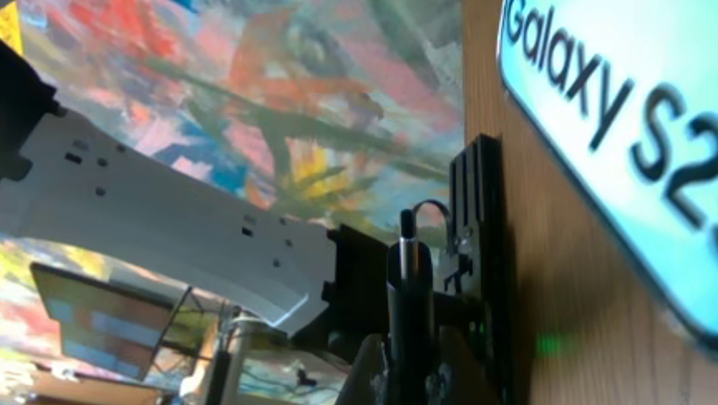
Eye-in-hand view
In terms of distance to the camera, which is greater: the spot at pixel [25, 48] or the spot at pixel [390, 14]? spot at pixel [25, 48]
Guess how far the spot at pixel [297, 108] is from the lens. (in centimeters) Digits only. 110.0
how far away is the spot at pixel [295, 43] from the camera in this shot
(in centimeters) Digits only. 95.7
